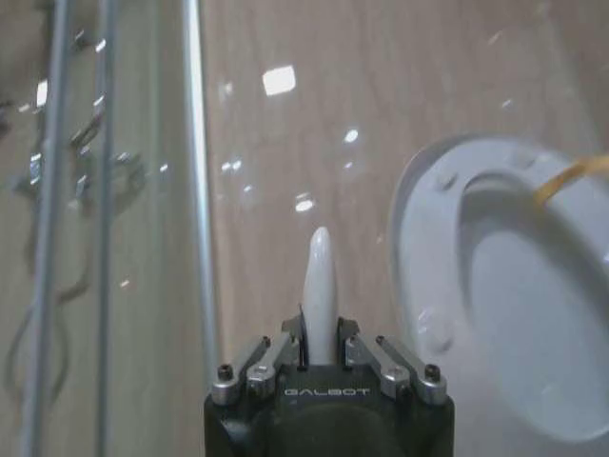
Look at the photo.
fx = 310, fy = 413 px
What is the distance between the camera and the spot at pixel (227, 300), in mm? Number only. 821
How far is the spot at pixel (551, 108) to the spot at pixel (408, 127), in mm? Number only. 394
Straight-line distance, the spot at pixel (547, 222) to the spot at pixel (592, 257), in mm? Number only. 63
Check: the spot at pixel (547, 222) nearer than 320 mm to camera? no
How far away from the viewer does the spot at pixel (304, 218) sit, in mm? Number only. 846
